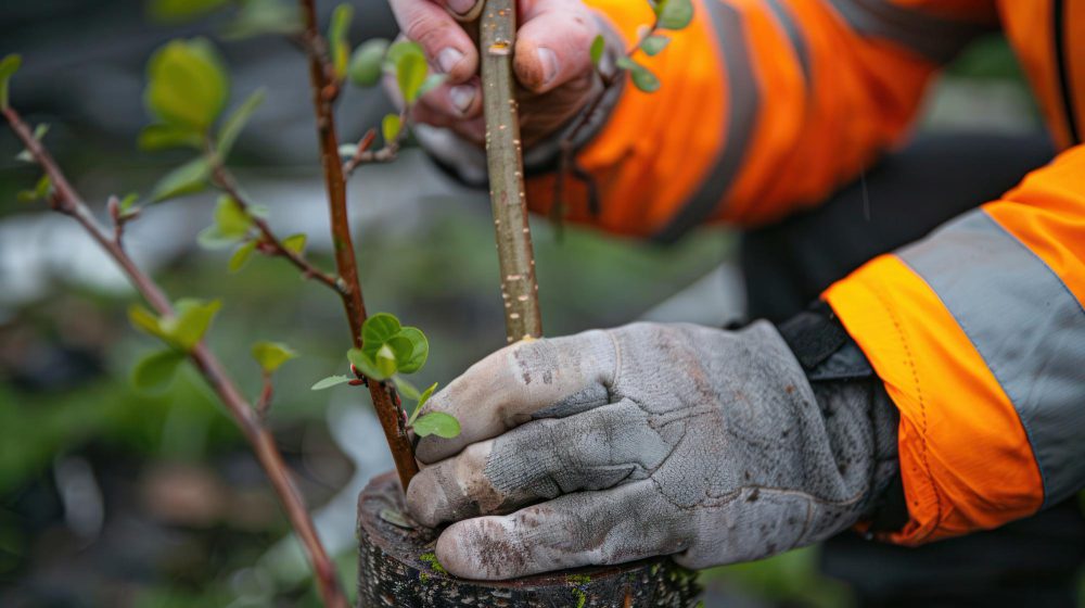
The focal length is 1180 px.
> Tell me the width of the gray work glove located at [646, 452] in the real world. Report lengths in inches. Number only.
3.5
> Find which of the leaf cluster located at [392, 365] and the gray work glove located at [646, 452] lies farther from the camera.
gray work glove
> From the image, estimate how long the glove cuff located at [858, 376] really is. Report lengths in inches. Number only.
4.0
> Report the depth value at the glove cuff located at [858, 376]. Report lengths in inches. Number only.
19.4
